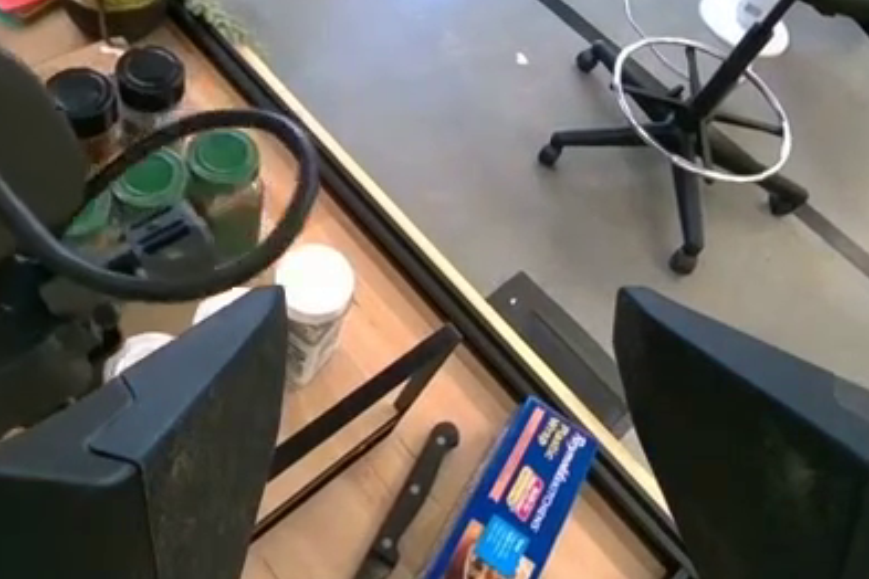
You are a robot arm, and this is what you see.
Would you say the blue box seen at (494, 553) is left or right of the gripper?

right

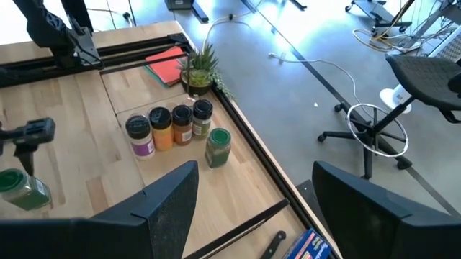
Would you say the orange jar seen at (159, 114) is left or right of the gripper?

left

